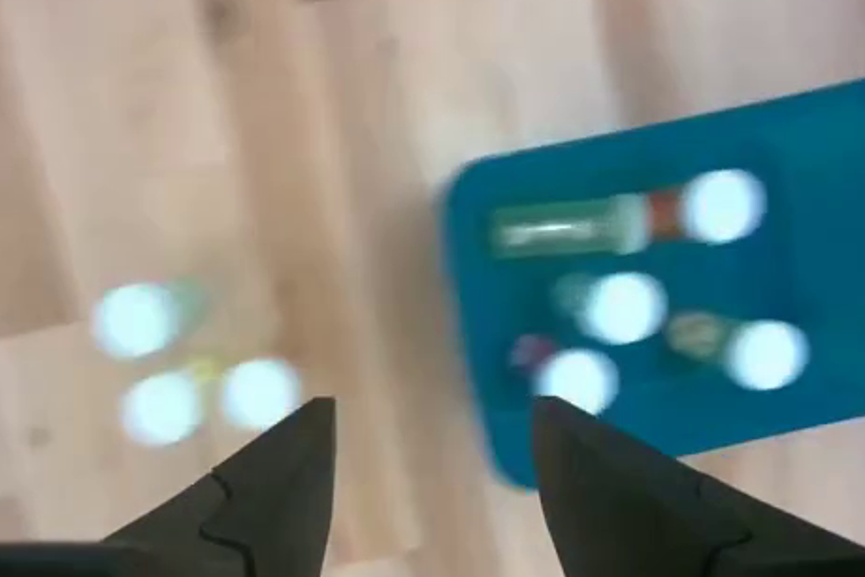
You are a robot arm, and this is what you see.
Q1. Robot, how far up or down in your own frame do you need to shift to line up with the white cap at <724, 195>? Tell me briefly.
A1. 1.8 centimetres up in the wrist view.

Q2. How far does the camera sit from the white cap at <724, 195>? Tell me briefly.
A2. Close to 22.6 centimetres.

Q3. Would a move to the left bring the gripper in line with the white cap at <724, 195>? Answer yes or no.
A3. no

